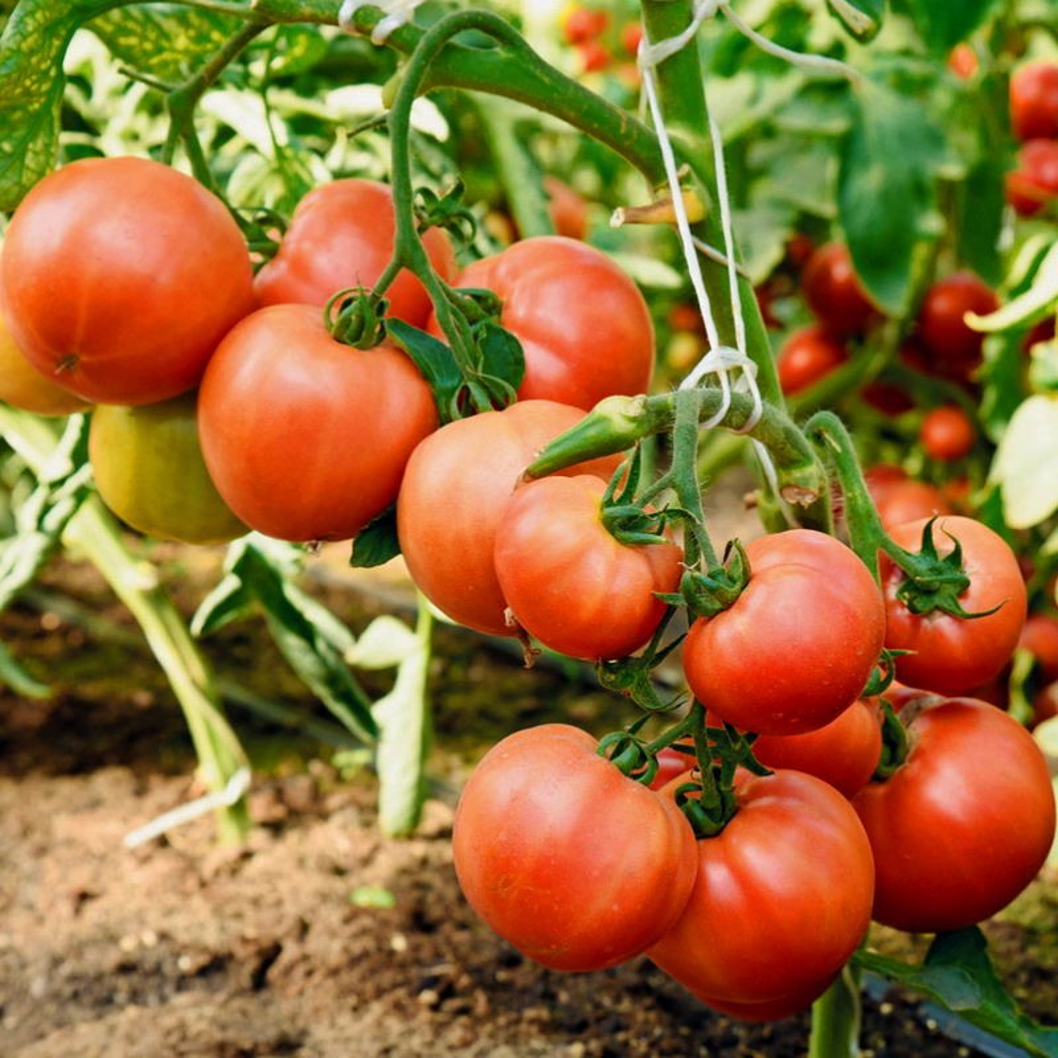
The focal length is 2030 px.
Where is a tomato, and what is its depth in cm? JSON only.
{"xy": [569, 851], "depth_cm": 56.8}
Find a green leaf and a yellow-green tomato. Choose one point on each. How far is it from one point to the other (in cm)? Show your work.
Green leaf: pixel (889, 192), depth ≈ 100.1 cm
Yellow-green tomato: pixel (159, 472), depth ≈ 67.1 cm
Offset across the image ≈ 33.5 cm
Depth offset = 100.1 - 67.1 = 33.0 cm
Distance = √(offset across the image² + depth offset²) = √(33.5² + 33.0²) = 47.0 cm
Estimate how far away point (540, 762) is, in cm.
57.4
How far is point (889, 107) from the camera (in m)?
1.008
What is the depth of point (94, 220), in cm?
62.0
